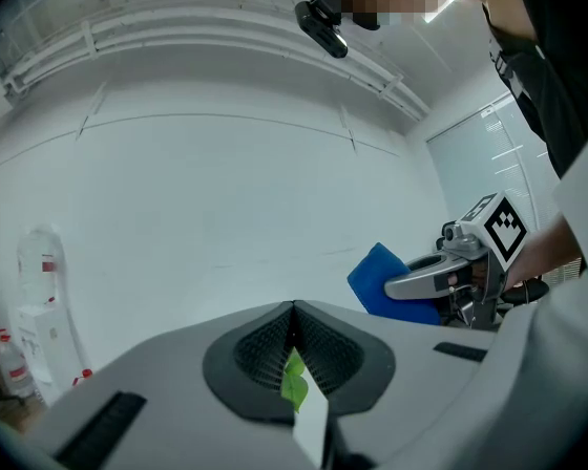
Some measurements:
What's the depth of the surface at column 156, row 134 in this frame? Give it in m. Estimated at 0.760 m.
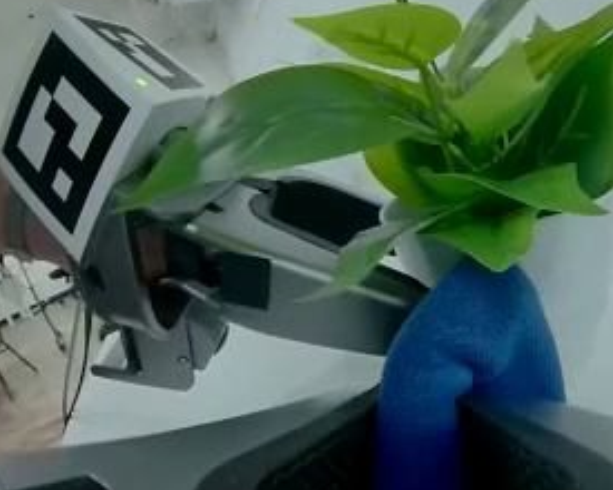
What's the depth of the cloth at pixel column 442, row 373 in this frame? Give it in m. Estimated at 0.080 m.
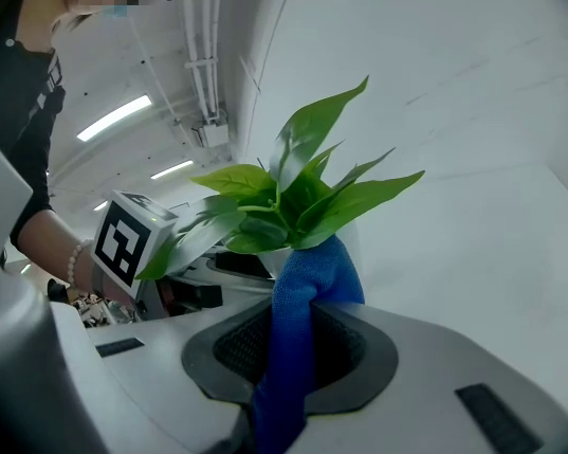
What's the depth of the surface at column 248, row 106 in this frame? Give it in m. Estimated at 1.958 m.
